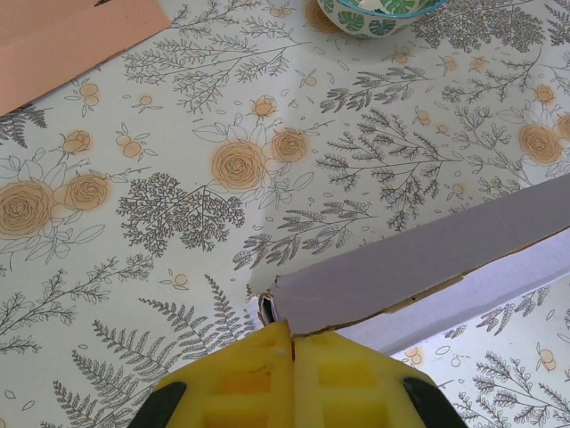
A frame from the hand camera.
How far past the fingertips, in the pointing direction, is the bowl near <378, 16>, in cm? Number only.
21.7
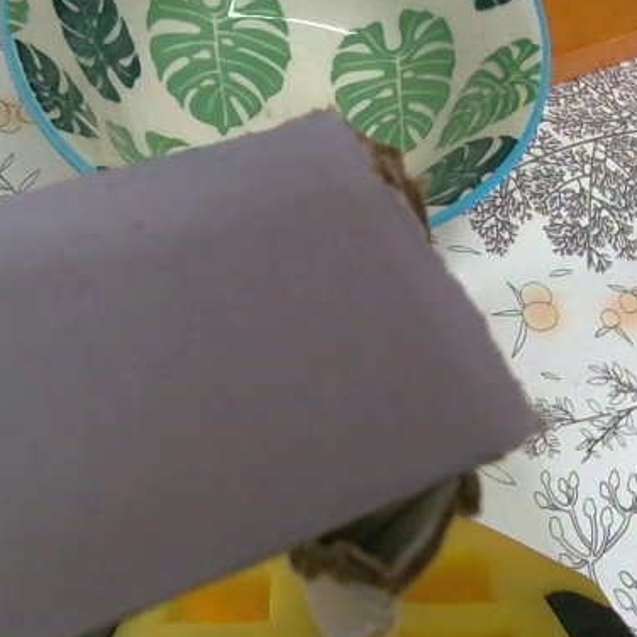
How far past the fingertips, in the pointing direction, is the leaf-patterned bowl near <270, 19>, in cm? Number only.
14.1
